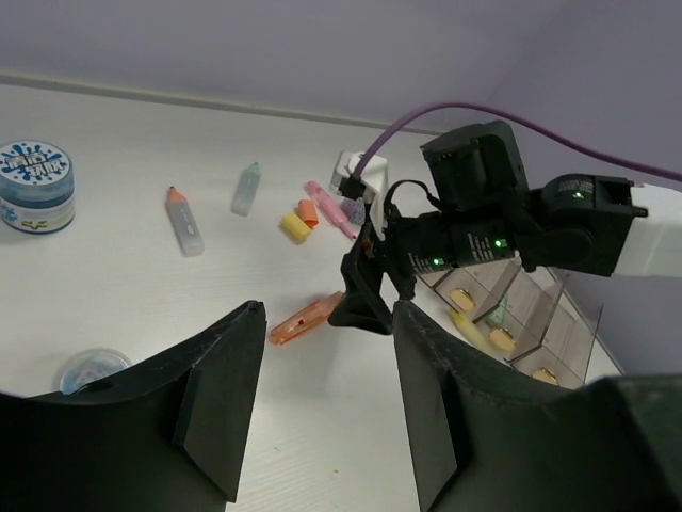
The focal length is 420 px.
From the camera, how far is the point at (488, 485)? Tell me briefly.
Estimated at 6.1cm.
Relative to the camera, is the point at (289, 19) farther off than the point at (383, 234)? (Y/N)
Y
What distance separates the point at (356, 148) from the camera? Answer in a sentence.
I'd say 76.7cm.
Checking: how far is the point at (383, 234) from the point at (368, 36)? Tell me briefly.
Roughly 48.3cm in a straight line.
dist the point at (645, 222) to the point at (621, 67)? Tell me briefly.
Roughly 60.3cm.
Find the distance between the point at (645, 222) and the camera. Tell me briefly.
Roughly 29.2cm from the viewpoint.
